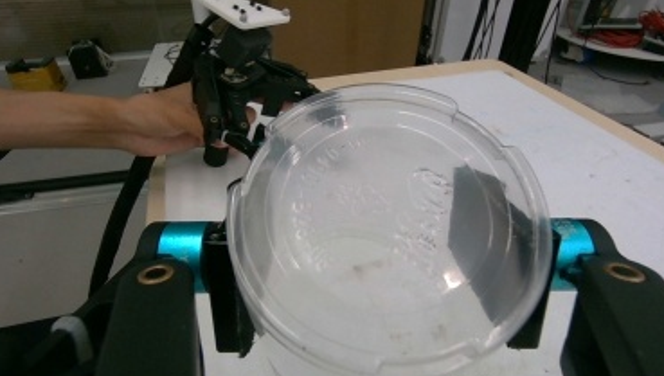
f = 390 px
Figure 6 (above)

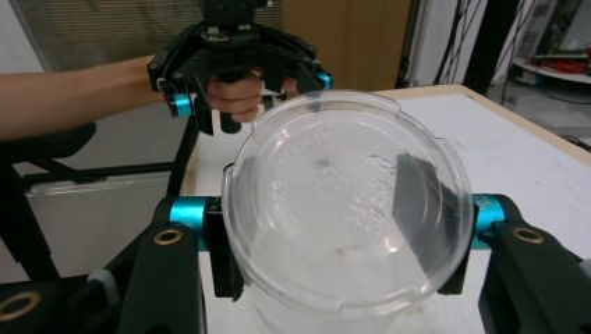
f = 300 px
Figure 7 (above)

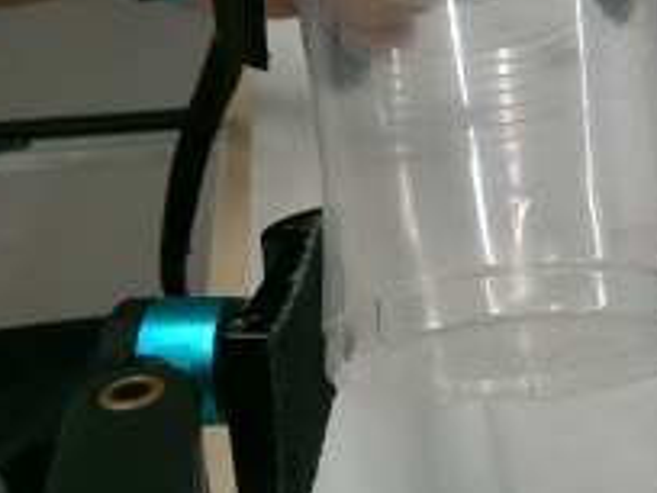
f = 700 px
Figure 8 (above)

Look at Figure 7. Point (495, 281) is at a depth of 71 millimeters.
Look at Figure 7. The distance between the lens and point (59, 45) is 2032 millimeters.
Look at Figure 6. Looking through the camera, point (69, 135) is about 345 millimeters away.
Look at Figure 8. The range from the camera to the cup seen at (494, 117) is 79 millimeters.
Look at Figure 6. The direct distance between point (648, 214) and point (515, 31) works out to 1131 millimeters.
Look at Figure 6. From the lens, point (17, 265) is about 1118 millimeters away.
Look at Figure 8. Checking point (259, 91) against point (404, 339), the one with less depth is point (404, 339).
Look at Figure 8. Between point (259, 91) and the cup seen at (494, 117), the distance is 310 millimeters.
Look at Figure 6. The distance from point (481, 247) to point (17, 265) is 1425 millimeters.
